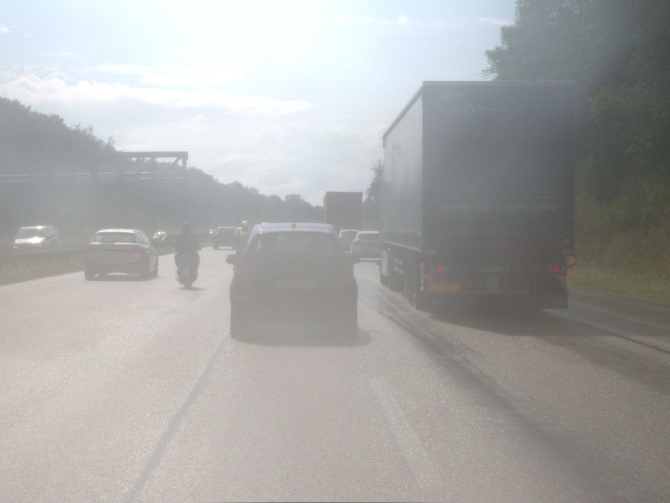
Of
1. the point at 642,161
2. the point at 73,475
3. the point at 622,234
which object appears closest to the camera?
the point at 73,475

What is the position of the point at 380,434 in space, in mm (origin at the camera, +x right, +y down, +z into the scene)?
(335, 1349, 10688)

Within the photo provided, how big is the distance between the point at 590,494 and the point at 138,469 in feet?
9.18

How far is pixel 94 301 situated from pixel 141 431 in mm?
18836

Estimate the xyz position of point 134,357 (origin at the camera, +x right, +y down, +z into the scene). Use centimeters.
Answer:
(-237, 124, 1686)

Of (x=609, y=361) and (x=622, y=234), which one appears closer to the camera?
(x=609, y=361)

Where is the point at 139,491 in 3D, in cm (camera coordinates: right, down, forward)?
(-114, 139, 836)

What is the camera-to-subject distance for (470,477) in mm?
8947

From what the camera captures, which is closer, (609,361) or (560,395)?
(560,395)

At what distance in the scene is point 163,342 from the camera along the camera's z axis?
19.0m

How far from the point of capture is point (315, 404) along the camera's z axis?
12.4 meters

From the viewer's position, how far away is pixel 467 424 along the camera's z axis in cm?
1151

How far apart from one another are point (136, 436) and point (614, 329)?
12.9 m

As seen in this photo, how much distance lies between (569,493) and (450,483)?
30.7 inches

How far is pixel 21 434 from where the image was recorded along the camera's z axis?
10.6 metres

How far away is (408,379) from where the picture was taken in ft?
47.9

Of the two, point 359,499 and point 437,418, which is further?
point 437,418

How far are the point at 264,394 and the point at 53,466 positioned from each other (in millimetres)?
4203

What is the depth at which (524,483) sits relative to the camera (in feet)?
28.3

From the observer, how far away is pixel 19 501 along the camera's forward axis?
8.11 meters

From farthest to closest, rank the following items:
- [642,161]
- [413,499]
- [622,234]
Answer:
[642,161]
[622,234]
[413,499]

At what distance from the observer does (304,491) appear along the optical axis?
27.2ft

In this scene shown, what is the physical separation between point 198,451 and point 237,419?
1.58m
